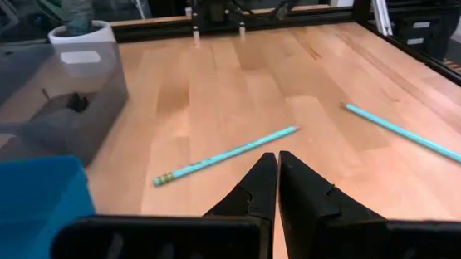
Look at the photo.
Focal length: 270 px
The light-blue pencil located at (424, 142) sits 28 cm from the gripper's fingertips.
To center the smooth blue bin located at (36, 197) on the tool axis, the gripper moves 20 cm to the left and 9 cm down.
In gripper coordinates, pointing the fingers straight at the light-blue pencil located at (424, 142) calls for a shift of 19 cm to the right and 8 cm down.
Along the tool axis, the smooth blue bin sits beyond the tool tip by 10 cm.
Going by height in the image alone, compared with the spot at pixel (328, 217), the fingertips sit higher.
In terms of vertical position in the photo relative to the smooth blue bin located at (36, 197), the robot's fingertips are further up.
